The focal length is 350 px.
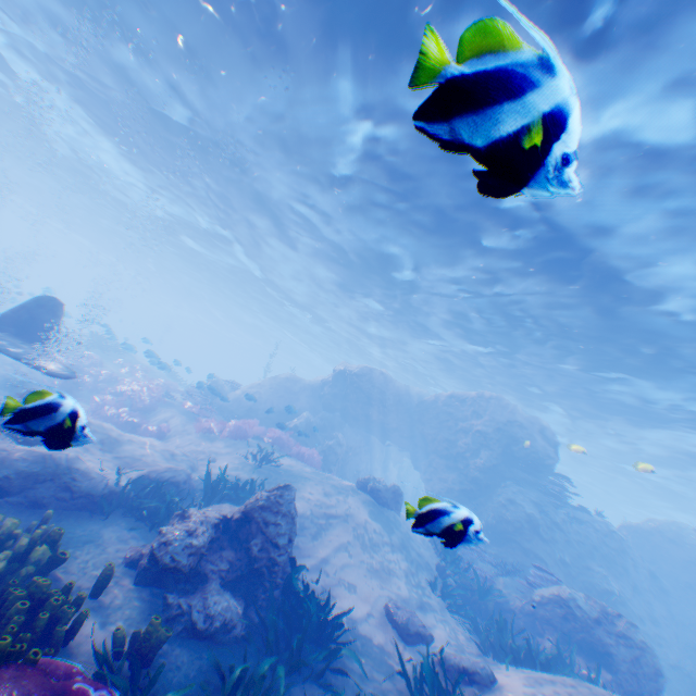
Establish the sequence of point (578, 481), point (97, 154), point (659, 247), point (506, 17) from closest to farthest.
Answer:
point (506, 17) < point (659, 247) < point (97, 154) < point (578, 481)

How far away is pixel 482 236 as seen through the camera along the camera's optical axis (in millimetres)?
13344

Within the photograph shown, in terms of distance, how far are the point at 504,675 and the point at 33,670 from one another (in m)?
7.67

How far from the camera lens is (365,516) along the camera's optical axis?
12102 millimetres

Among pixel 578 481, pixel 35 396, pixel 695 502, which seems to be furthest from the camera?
pixel 578 481

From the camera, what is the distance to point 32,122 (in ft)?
71.8

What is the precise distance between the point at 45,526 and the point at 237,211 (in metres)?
18.4

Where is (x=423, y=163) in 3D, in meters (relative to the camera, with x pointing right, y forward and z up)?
(2.50, 11.53, 6.11)

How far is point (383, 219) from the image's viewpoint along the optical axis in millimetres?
15055

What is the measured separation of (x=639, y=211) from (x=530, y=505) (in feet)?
43.3

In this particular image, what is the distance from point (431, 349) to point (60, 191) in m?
36.8

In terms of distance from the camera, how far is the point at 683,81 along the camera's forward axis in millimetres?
6969

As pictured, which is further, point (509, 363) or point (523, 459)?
point (509, 363)

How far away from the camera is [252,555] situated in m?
6.54

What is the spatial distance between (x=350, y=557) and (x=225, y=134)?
16540 mm

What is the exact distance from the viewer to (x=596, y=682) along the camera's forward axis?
8352 mm

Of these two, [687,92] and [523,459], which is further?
[523,459]

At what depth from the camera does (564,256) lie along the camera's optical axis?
488 inches

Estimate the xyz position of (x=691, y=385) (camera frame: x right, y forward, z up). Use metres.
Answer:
(15.72, 15.95, -1.72)

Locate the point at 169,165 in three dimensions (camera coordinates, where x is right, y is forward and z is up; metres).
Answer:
(-9.84, 19.14, 10.02)

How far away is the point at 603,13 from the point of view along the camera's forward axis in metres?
6.62

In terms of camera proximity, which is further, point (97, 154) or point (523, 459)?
point (97, 154)

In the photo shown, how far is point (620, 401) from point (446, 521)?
2350 cm
